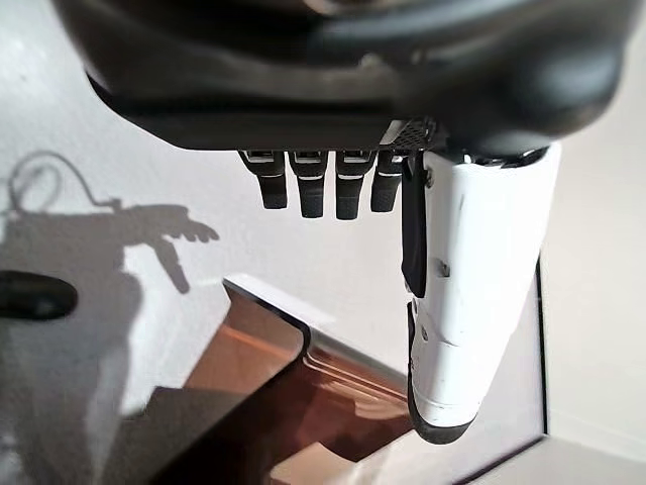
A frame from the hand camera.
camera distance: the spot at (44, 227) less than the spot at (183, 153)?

Yes.

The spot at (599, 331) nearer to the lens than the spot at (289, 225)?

No.

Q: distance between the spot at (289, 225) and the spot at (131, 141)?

Roughly 319 mm.

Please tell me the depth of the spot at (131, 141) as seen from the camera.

Roughly 543 mm.

